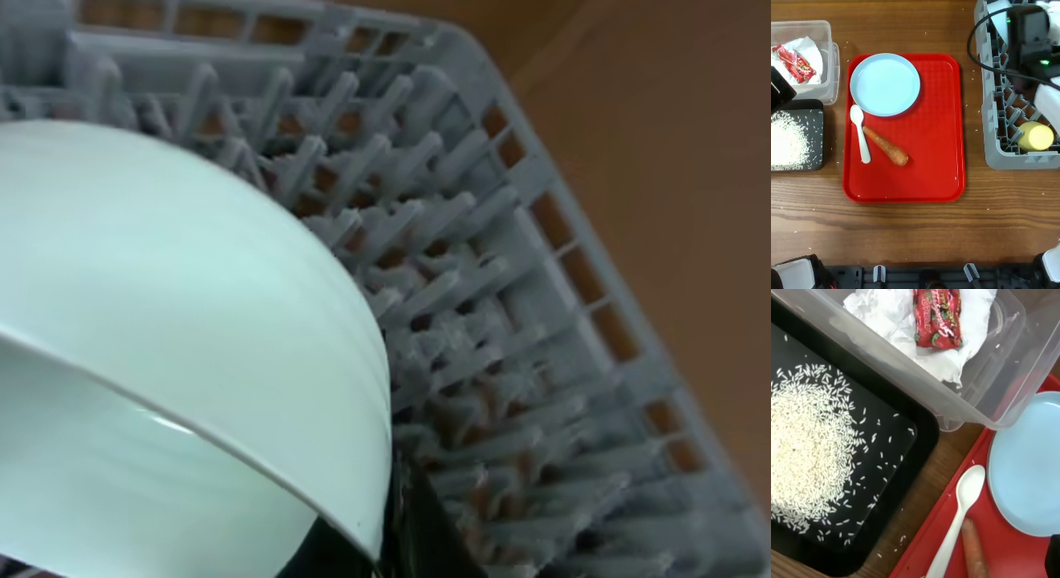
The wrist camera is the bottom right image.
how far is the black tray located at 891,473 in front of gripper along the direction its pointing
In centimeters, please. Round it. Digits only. 21
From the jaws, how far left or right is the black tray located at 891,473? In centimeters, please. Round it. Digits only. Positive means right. -2
